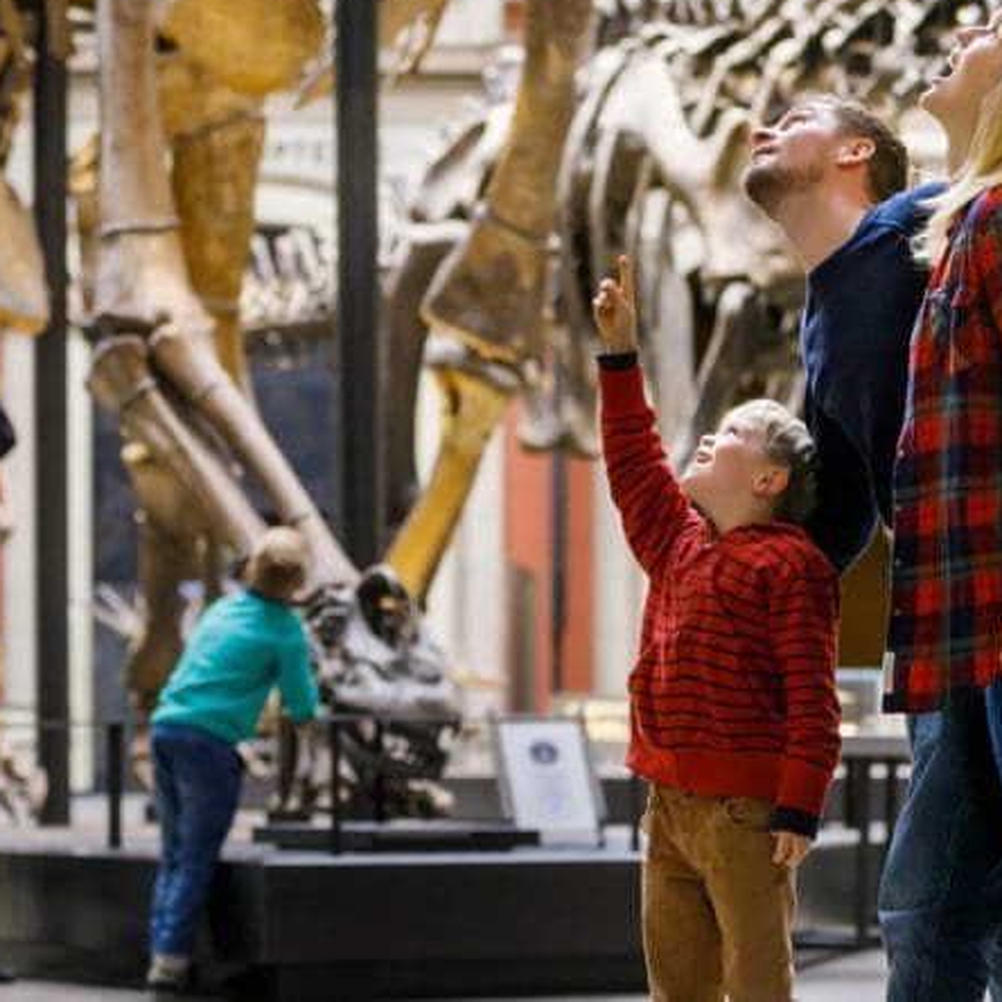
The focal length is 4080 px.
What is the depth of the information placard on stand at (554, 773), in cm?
1049.2
